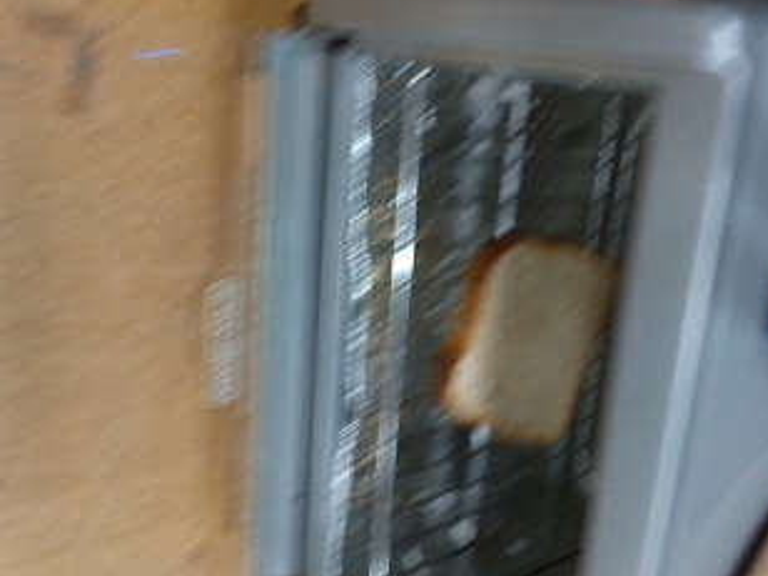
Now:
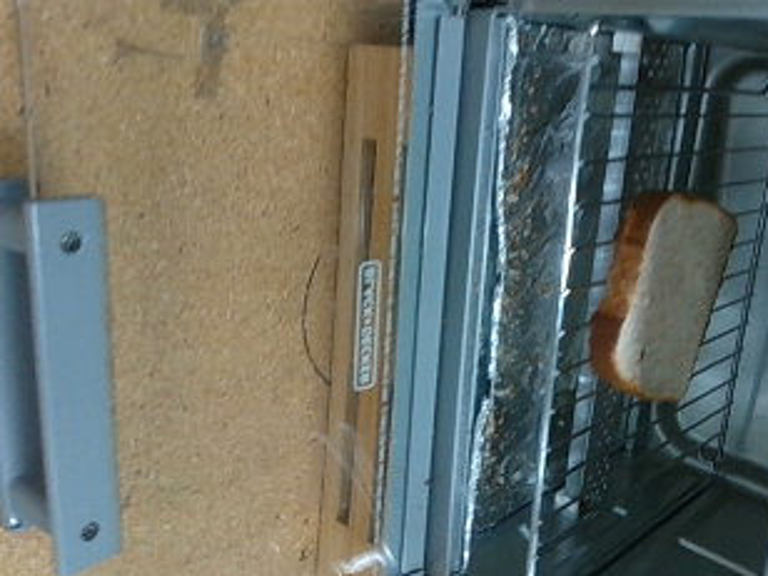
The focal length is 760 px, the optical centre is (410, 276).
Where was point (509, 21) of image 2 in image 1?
[366, 58]
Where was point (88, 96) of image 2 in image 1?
out of view
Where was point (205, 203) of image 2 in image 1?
[78, 215]
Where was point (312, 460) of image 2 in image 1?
[205, 462]
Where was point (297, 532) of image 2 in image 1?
[194, 529]
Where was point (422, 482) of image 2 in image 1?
[291, 496]
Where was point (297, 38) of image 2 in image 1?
[180, 59]
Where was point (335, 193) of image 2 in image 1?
[227, 208]
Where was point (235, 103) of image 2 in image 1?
[110, 121]
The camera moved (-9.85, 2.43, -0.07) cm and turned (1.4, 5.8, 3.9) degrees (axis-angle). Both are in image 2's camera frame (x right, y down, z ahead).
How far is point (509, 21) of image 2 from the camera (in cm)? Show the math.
Same point in image 1: (366, 58)
Lens distortion: small
Without the rotation = (366, 58) rotated by (-1.4, -5.8, -3.9) degrees = (274, 82)
Shift in x = 274 - 509 = -235 px
Pixels from centre = 274 - 410 = -136 px
Depth = (focal length × move right - pixels from centre × move ahead) / shift = (760 × (-9.85) - (-136) × (-0.07)) / (-235) = (-7486 - 9.52) / (-235) = -7495.52 / (-235) = 31.9 cm
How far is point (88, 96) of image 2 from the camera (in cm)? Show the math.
Same point in image 1: out of view, so can't triangulate
Estimated depth ≈ 29.1 cm
